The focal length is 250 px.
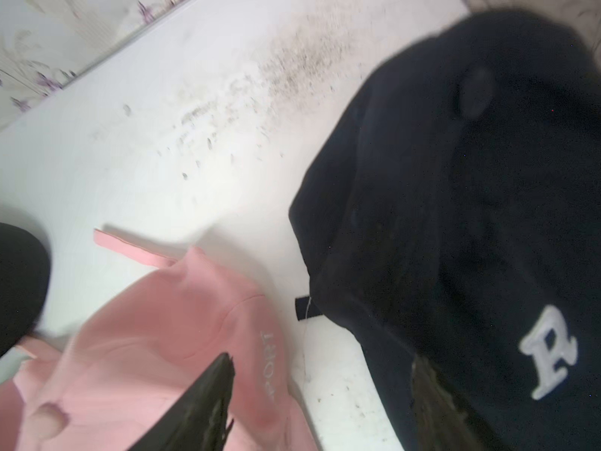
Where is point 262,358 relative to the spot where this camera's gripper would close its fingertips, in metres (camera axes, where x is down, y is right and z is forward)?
(0.027, -0.030, 0.065)

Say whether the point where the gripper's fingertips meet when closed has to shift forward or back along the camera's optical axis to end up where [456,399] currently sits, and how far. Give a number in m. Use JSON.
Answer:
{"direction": "back", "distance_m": 0.026}

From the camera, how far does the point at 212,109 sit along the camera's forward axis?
27.4 cm

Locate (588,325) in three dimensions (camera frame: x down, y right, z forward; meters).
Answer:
(0.042, 0.131, 0.105)

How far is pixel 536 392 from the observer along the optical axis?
10.4cm

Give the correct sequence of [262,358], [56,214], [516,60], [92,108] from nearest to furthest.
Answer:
[516,60] < [262,358] < [56,214] < [92,108]

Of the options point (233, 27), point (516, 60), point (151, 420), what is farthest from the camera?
point (233, 27)

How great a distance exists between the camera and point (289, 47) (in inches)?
10.23

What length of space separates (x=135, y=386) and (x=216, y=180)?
0.168 meters

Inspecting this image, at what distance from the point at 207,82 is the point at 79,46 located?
242 millimetres

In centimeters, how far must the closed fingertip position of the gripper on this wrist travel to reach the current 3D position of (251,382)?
7.0

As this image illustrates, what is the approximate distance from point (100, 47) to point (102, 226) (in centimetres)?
27.0

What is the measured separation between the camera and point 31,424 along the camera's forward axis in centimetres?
12.6

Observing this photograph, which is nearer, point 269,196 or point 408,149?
point 408,149

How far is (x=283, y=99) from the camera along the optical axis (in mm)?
248

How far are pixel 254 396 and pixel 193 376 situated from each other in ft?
0.112

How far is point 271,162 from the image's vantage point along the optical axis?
237mm

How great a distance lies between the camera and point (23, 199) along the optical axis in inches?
13.41

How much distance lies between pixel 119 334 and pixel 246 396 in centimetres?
8.2

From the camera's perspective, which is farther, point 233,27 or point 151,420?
point 233,27

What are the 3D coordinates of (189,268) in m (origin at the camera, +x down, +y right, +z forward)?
(0.031, -0.086, 0.204)

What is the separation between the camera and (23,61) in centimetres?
37.2

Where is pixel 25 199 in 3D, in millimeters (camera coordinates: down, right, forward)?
(-30, -341, 339)

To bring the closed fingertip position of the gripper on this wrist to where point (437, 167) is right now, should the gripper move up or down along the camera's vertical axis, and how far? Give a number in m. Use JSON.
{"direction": "up", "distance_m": 0.068}

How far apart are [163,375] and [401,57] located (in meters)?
0.176

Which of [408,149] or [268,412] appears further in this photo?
[268,412]

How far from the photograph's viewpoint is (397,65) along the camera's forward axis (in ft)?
0.314
